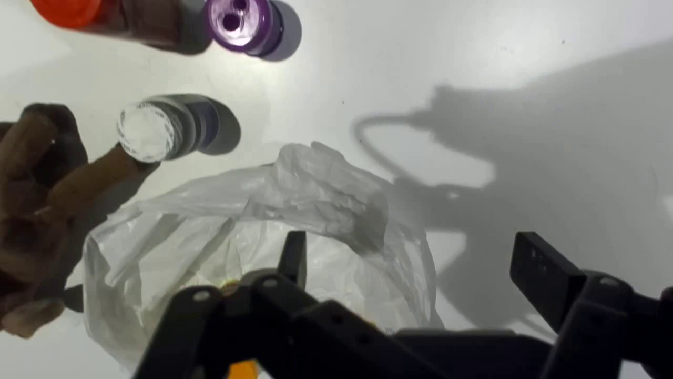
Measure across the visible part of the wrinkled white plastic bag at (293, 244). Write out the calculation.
True size ≈ 27.6 cm
Edge pixels: (85, 276), (413, 227)
Size in pixels = sqrt((413 - 85)^2 + (276 - 227)^2) = 332 px
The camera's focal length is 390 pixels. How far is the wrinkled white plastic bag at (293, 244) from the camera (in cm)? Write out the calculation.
Distance = focal length * true size / size in pixels = 390 * 27.6 / 332 = 32.4 cm
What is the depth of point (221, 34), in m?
0.261
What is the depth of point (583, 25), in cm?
30.4
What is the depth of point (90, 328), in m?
0.309
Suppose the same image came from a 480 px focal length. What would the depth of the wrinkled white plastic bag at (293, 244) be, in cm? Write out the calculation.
Distance = focal length * true size / size in pixels = 480 * 27.6 / 332 = 39.9 cm
